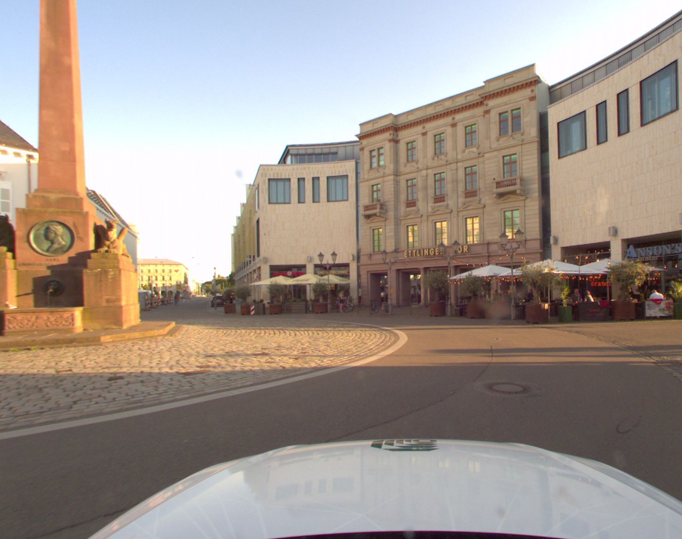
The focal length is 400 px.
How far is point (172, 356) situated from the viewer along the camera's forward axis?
944 centimetres

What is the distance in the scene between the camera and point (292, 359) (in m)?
8.65

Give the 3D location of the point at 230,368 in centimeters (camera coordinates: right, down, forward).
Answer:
(-199, 185, 784)

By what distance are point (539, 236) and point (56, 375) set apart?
27788 millimetres

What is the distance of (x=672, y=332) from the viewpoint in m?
11.1

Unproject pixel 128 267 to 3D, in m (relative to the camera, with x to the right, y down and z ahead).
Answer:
(-7.05, -0.03, 14.88)

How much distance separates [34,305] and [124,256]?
2.77 metres

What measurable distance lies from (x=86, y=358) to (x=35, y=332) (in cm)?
391

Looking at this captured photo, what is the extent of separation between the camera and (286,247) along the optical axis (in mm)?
41111

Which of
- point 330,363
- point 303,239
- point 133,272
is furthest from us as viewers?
point 303,239

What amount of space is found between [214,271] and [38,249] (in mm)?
32095

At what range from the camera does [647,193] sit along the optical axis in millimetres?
19850

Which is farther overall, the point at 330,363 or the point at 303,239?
the point at 303,239

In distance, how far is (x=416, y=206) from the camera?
114ft

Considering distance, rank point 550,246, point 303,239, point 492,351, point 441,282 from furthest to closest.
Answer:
point 303,239, point 550,246, point 441,282, point 492,351

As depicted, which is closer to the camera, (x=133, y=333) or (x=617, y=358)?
(x=617, y=358)

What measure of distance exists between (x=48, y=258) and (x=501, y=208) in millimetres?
25936

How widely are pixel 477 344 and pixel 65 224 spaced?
12.7 meters

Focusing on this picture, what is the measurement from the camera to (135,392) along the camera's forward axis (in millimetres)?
6228

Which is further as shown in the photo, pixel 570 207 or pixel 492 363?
pixel 570 207

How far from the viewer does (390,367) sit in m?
7.46

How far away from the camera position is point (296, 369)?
24.7 ft

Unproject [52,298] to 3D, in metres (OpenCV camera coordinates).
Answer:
(-8.41, 0.87, 13.33)
